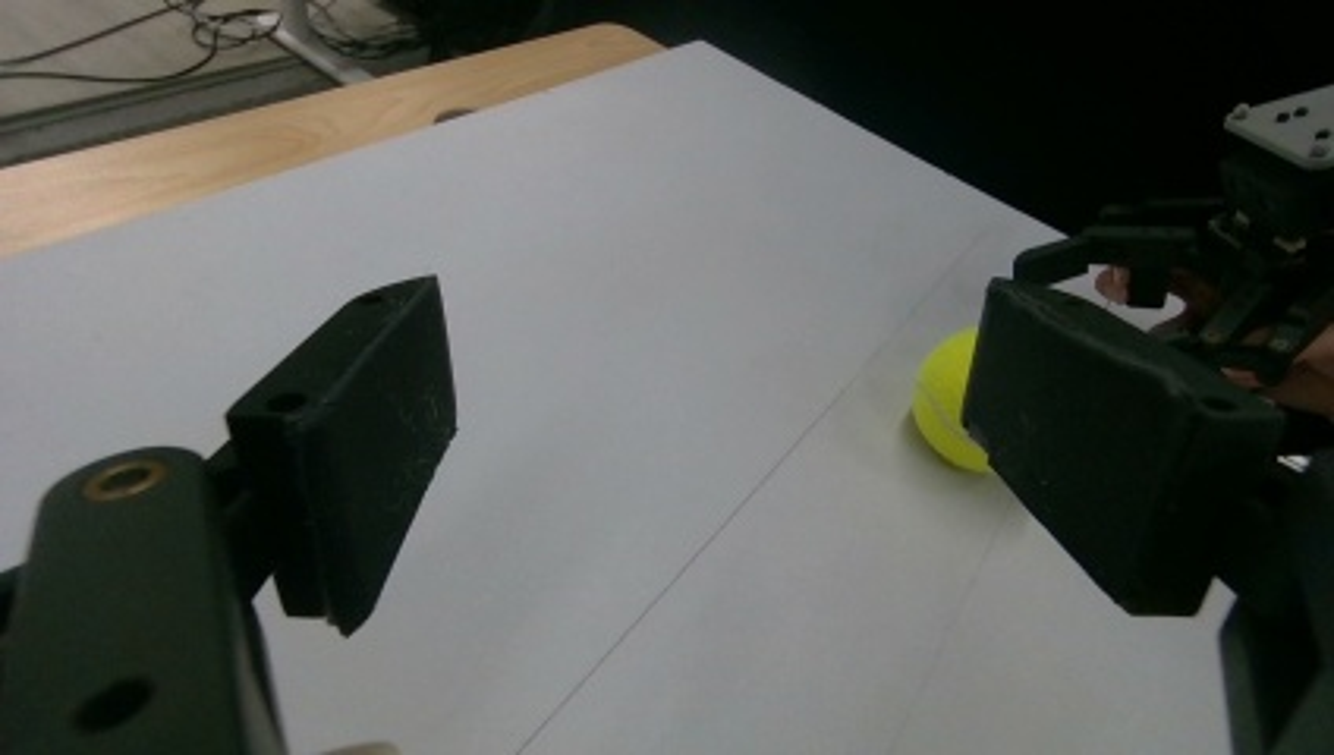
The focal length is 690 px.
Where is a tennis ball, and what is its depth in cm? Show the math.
Position in the image: (942, 375)
Edges: (943, 343), (952, 465)
Span in the image = √((952 - 943)² + (465 - 343)²) = 122 px
Real span ≈ 5.6 cm
Depth = focal length × real span / span in the image = 690 × 5.6 / 122 = 31.7 cm
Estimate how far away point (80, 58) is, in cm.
160.8
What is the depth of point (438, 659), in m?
0.22
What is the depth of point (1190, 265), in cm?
34.1
